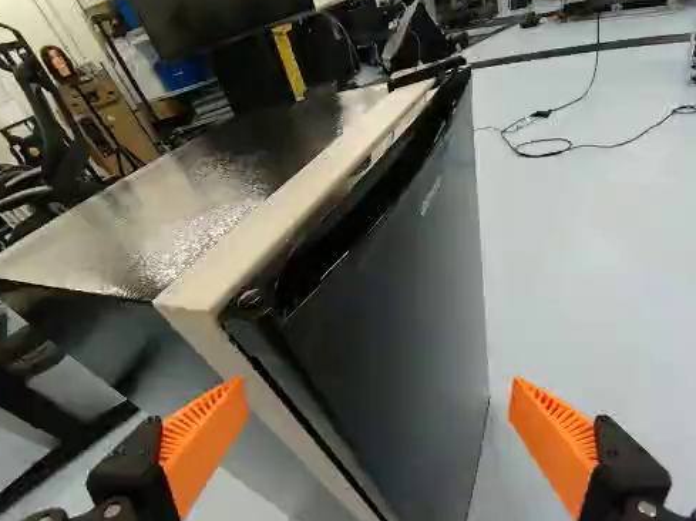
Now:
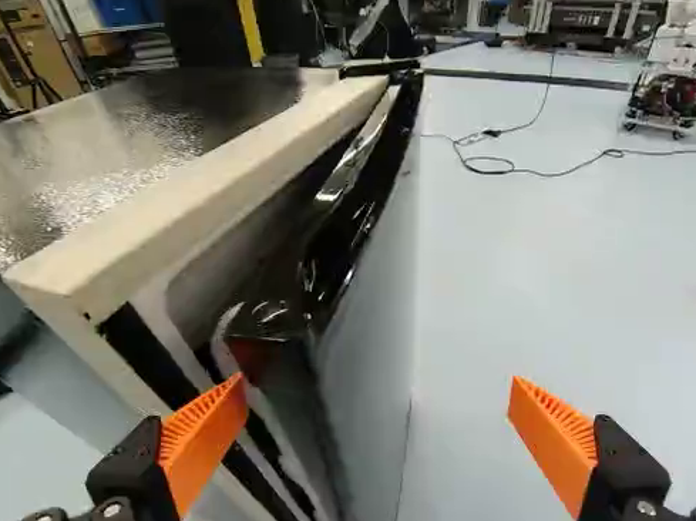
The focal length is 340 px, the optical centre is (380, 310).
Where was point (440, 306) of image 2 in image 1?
[508, 300]
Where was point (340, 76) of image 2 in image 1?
[389, 89]
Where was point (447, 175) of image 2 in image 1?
[499, 166]
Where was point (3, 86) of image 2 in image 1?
[94, 157]
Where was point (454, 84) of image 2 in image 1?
[493, 74]
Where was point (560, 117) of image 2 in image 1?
[615, 83]
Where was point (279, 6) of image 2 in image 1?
[313, 39]
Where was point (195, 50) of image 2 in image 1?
[245, 97]
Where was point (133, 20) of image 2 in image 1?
[190, 81]
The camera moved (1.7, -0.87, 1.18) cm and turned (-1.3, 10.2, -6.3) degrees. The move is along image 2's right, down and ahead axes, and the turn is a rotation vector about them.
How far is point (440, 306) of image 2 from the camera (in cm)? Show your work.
In image 1: (508, 300)
Lens distortion: small
Without the rotation = (508, 300) rotated by (1.3, -10.2, 6.3) degrees = (443, 303)
Disparity in x = 443 - 440 = 3 px, too small to triangulate
Estimated depth ≈ 125.7 cm
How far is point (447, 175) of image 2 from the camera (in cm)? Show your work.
In image 1: (499, 166)
Lens distortion: small
Without the rotation = (499, 166) rotated by (1.3, -10.2, 6.3) degrees = (450, 174)
Disparity in x = 450 - 447 = 3 px, too small to triangulate
Estimated depth ≈ 205.9 cm
